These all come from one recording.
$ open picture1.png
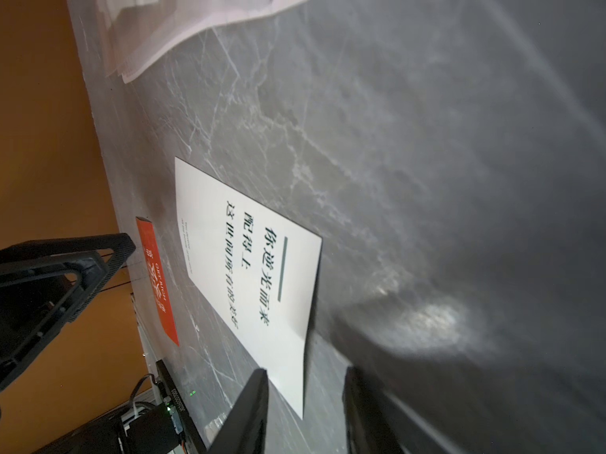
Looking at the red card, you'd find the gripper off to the right in this shot.
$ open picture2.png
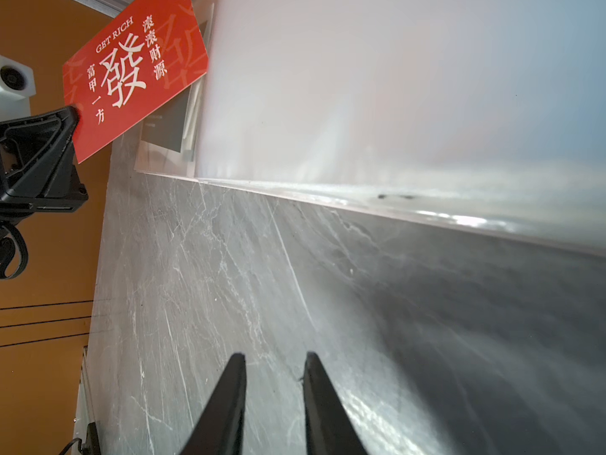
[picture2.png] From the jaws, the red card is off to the left as seen in the photo.
